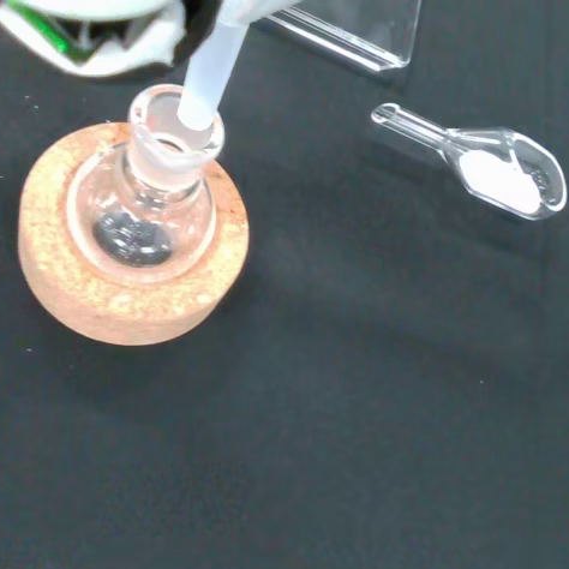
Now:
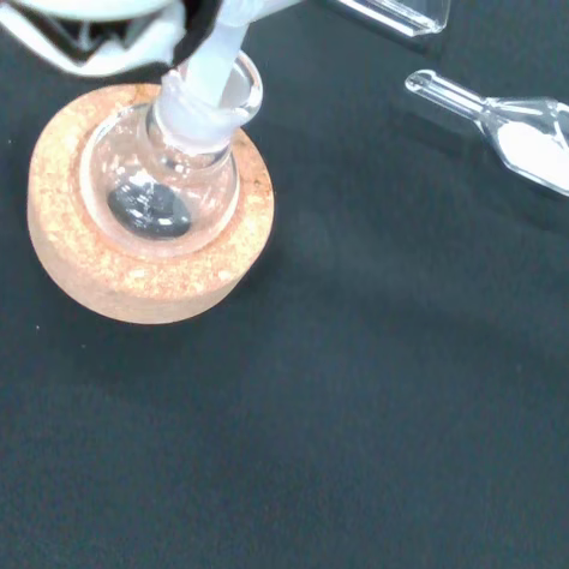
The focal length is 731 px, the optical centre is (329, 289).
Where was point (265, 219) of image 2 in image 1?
[240, 246]
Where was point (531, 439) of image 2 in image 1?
[493, 448]
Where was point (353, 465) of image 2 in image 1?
[326, 475]
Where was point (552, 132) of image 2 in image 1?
[509, 160]
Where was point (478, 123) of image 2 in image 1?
[440, 151]
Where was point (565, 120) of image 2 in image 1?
[521, 148]
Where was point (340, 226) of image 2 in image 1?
[312, 250]
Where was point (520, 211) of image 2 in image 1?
[481, 234]
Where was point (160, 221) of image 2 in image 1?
[142, 250]
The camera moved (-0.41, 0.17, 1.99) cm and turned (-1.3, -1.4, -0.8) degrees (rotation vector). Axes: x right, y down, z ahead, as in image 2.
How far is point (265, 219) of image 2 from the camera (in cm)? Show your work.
In image 1: (240, 246)
Lens distortion: small
Corrected for the turn = (240, 246) rotated by (1.3, 1.4, 0.8) degrees = (259, 228)
Parallax in y = 228 - 219 = 9 px, too small to triangulate
Estimated depth ≈ 25.5 cm
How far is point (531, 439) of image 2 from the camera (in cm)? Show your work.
In image 1: (493, 448)
Lens distortion: small
Corrected for the turn = (493, 448) rotated by (1.3, 1.4, 0.8) degrees = (509, 434)
Parallax in x = 509 - 531 = -22 px
Pixels from centre = 509 - 329 = 180 px
Depth = (focal length * move right - pixels from centre * move ahead) / parallax = (731 * (-0.41) - 180 * 1.99) / (-22) = (-299.71 - 358.2) / (-22) = -657.91 / (-22) = 29.9 cm
